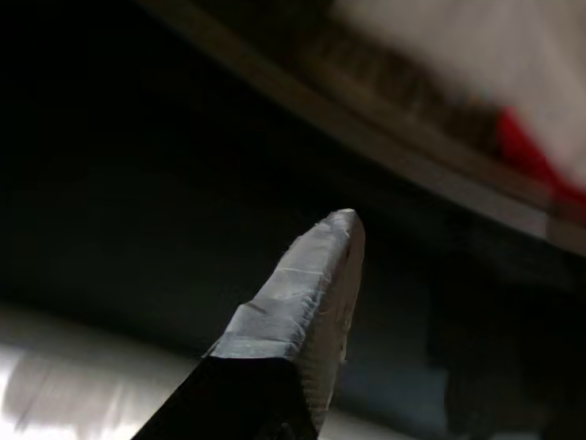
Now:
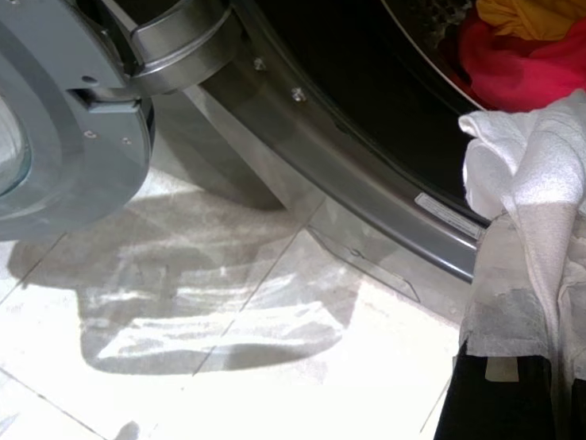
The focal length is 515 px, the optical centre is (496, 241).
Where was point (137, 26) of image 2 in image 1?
out of view
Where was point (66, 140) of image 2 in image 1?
out of view
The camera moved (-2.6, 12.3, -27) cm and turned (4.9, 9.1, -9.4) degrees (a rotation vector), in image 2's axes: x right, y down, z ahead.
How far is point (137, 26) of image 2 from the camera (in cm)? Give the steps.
Same point in image 1: out of view, so can't triangulate
Estimated depth ~ 32.3 cm
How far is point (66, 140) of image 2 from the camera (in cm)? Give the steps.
Same point in image 1: out of view, so can't triangulate
Estimated depth ~ 36.7 cm
